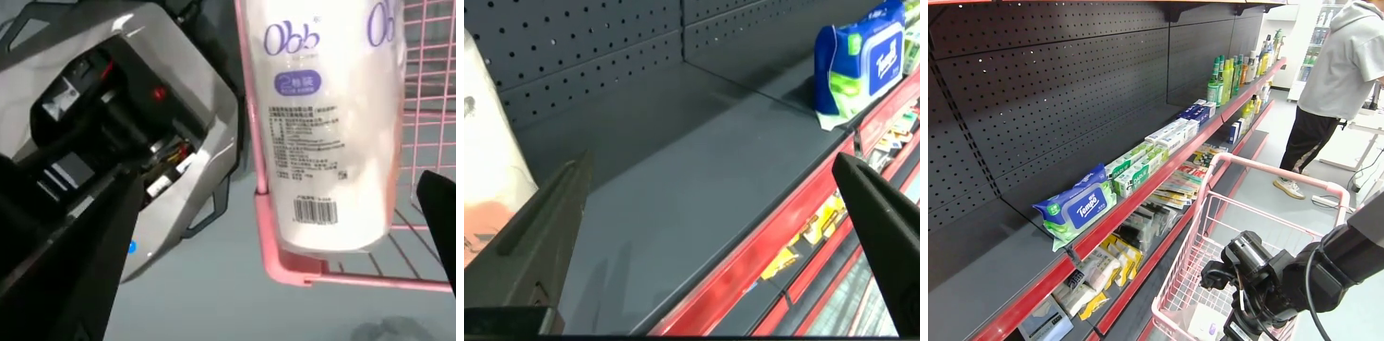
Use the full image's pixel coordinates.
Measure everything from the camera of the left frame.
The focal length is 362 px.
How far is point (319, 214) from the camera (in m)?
0.215
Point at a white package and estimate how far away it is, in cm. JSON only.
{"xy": [323, 109], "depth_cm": 18.5}
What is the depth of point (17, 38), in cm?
75.6
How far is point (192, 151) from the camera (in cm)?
83.1
